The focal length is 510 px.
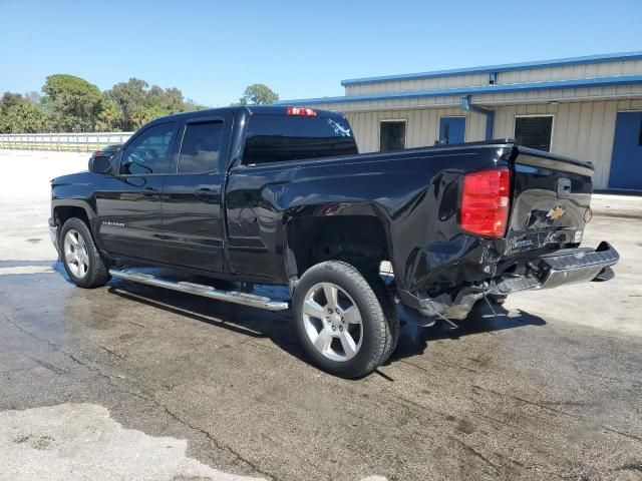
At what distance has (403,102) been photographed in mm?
19125

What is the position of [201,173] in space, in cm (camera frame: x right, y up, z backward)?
(-107, 59, -457)

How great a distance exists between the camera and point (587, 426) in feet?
10.1

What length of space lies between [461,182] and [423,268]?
23.1 inches

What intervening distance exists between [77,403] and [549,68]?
62.6 feet

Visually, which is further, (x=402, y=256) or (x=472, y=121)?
(x=472, y=121)

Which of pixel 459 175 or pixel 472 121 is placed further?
pixel 472 121

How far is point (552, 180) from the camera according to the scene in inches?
141

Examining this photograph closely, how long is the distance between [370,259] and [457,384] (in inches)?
44.9

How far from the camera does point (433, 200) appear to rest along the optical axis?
317cm

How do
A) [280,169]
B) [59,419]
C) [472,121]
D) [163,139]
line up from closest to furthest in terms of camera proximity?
[59,419]
[280,169]
[163,139]
[472,121]

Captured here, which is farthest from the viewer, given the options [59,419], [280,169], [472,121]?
[472,121]

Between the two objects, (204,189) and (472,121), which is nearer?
(204,189)

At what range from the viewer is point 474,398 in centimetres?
344

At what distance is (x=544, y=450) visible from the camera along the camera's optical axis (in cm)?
282

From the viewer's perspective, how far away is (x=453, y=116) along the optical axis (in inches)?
768

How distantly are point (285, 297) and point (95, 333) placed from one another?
6.38 feet

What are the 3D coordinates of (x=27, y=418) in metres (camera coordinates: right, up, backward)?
(-1.83, -1.11, -3.19)

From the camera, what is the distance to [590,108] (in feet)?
54.7

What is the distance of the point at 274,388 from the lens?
358 centimetres

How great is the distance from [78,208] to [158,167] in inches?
69.6

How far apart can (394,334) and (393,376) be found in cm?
38

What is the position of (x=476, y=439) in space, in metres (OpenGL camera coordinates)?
(0.89, -1.14, -2.93)
